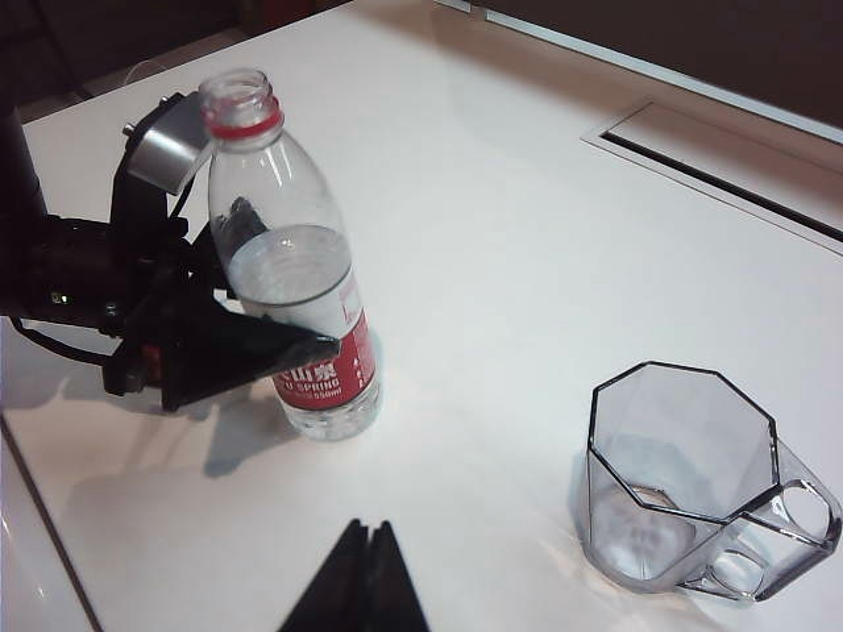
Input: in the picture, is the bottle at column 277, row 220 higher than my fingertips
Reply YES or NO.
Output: YES
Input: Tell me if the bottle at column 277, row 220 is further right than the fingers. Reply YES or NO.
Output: NO
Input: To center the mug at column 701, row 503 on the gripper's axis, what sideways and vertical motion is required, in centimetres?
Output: 14.9 centimetres right and 16.8 centimetres down
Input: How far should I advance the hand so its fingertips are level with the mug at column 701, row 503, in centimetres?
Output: 15.8 centimetres
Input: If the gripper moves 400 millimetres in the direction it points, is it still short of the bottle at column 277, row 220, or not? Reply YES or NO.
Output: NO
